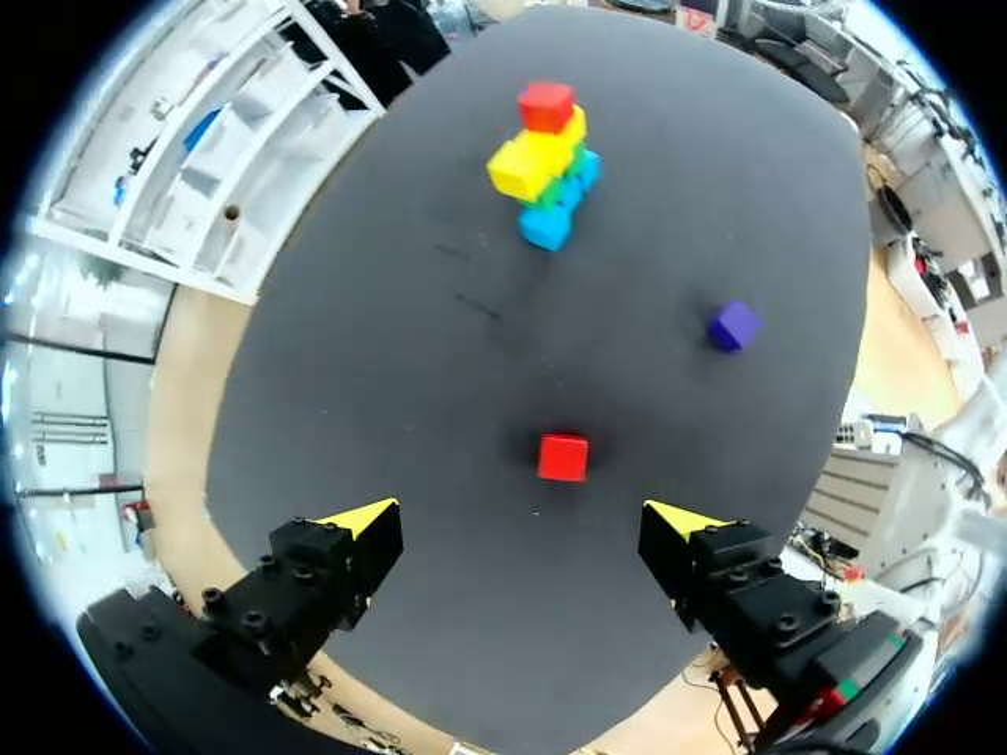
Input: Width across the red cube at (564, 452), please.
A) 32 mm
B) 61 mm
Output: A
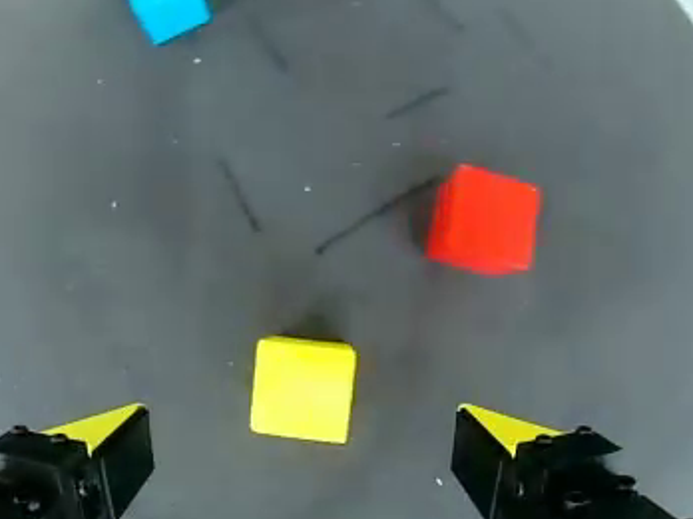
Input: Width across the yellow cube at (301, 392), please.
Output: 30 mm.
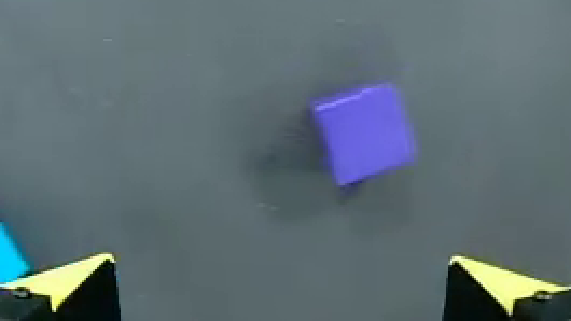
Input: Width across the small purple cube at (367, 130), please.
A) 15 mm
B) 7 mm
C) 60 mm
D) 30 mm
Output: D
